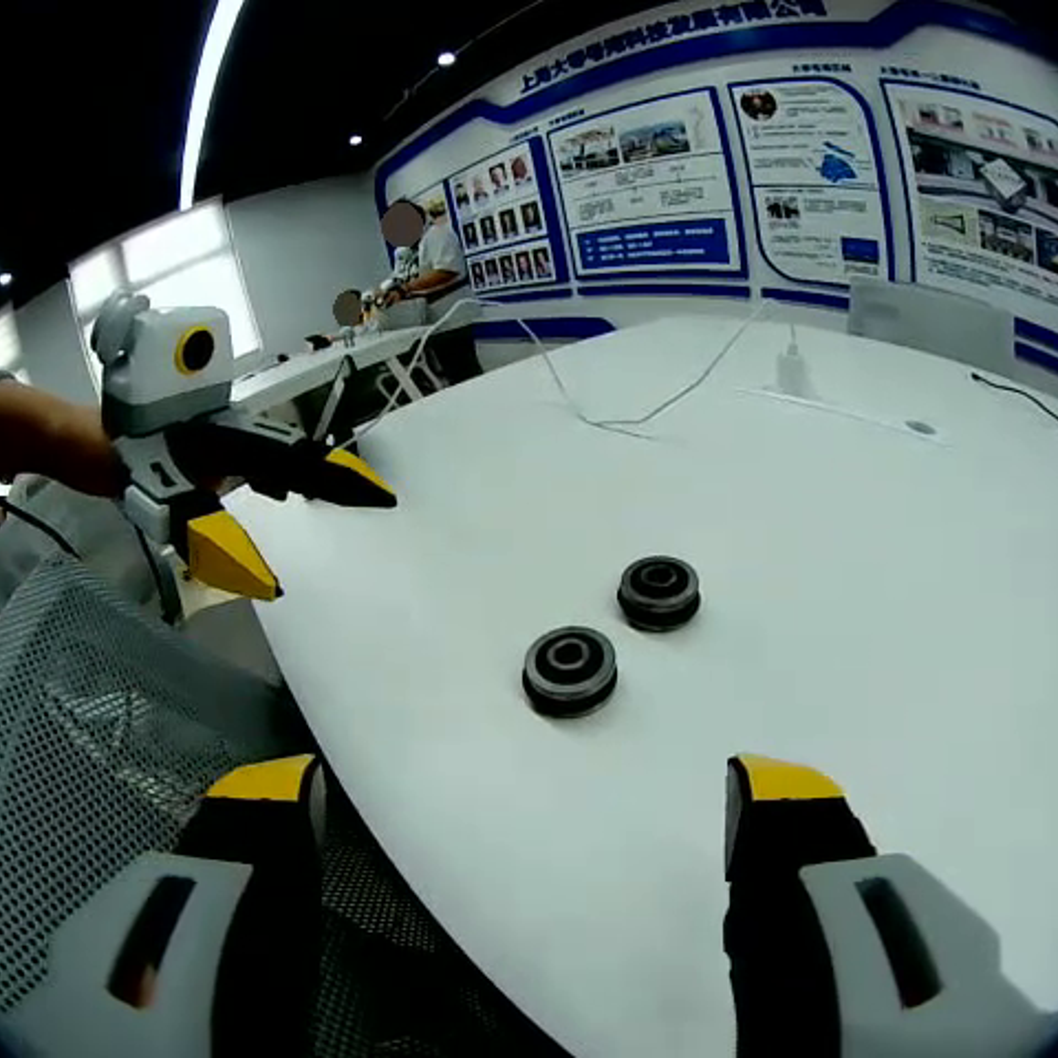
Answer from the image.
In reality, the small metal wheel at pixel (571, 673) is 0.04 meters wide.
